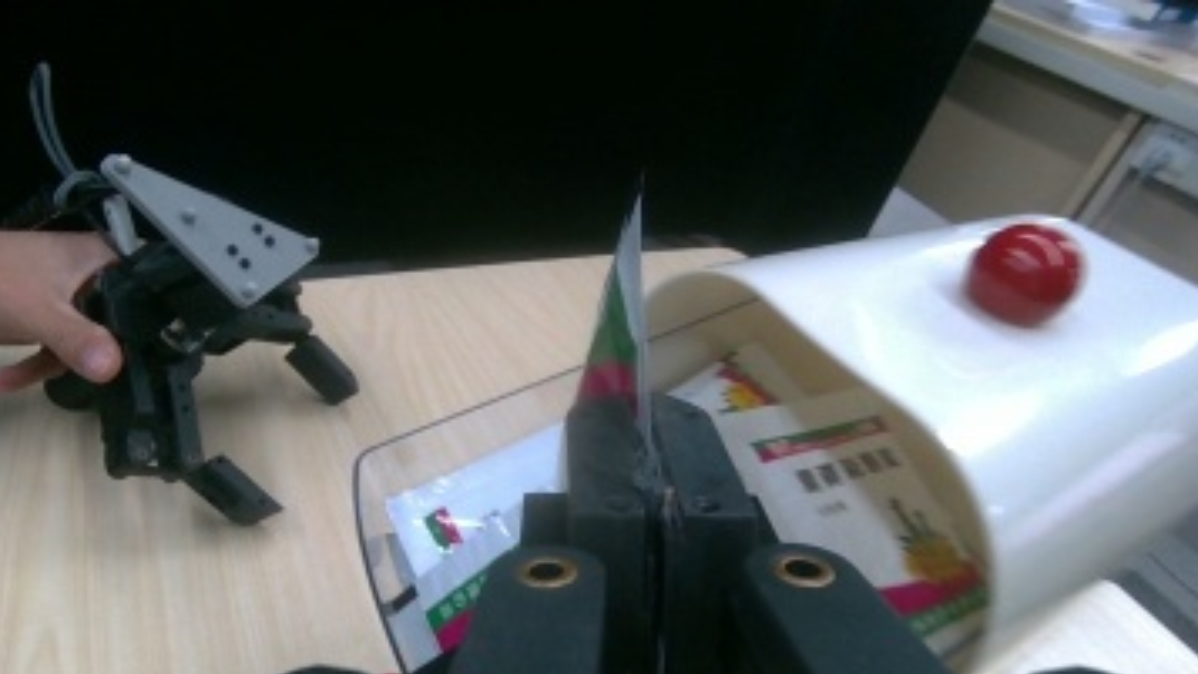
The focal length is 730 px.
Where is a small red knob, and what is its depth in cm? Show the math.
Position in the image: (1025, 266)
Endpoints: (1001, 318), (1048, 225)
Size in the image = sqrt((1048 - 1001)^2 + (318 - 225)^2) = 104 px
Real size ≈ 2.5 cm
Distance from the camera = focal length * real size / size in the image = 730 * 2.5 / 104 = 17.5 cm
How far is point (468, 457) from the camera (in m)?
0.222
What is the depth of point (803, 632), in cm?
6.2
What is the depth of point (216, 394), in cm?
40.8
